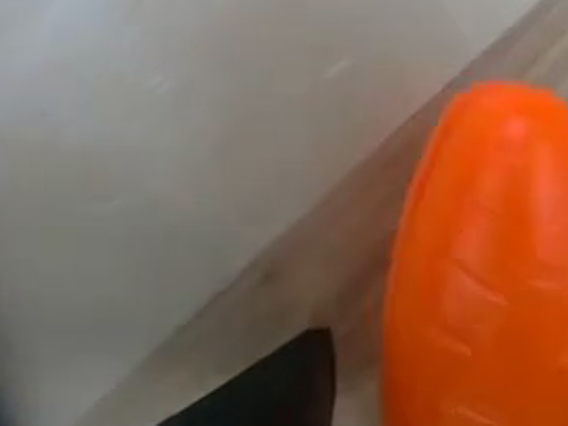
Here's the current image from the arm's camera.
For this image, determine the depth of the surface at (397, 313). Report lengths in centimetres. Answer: 8.3 cm
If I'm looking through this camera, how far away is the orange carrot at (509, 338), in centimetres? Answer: 7.5 cm
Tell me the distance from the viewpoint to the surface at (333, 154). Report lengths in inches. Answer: 3.9 in
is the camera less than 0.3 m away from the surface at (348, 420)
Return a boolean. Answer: true
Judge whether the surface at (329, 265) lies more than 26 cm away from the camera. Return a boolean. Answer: false
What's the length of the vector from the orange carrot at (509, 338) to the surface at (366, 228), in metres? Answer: 0.034 m
